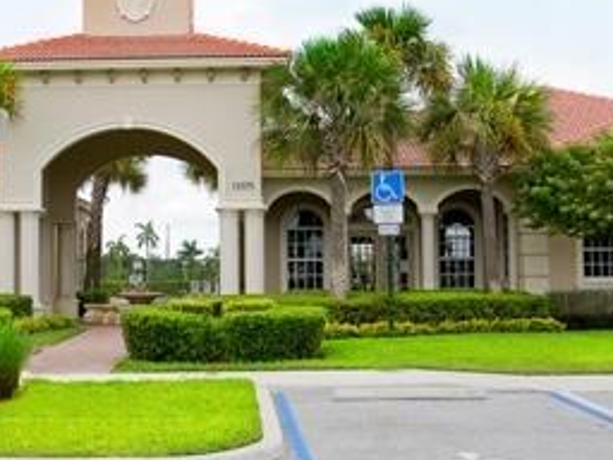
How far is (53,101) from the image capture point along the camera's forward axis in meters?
25.9

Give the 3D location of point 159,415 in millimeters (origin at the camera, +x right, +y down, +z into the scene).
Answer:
(-1490, 1871, 11459)

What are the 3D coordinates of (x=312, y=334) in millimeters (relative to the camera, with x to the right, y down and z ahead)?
(89, 1686, 18501)

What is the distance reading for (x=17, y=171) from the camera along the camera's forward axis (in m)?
26.0

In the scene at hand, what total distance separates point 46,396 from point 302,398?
10.2 ft

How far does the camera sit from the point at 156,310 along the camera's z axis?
60.4 ft

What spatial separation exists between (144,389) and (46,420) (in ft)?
10.1

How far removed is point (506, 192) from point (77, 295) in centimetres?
1244

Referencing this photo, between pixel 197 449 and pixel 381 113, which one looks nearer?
pixel 197 449

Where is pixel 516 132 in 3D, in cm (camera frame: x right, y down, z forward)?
(476, -222, 2603)

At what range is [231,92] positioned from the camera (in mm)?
25720

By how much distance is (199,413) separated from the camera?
11630mm

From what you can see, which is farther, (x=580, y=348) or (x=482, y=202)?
(x=482, y=202)

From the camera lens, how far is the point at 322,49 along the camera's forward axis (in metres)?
23.8

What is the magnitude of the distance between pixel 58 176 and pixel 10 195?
3977 millimetres

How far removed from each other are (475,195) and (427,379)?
15.3 m

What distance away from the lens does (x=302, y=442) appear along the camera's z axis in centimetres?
1075

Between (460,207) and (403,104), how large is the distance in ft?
24.6

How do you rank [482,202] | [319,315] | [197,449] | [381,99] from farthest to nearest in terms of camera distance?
[482,202], [381,99], [319,315], [197,449]

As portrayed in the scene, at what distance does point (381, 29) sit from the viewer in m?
26.8

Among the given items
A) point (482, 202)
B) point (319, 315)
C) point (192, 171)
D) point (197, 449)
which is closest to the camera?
point (197, 449)

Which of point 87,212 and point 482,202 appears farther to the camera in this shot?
point 87,212

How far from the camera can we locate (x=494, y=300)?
24663 millimetres
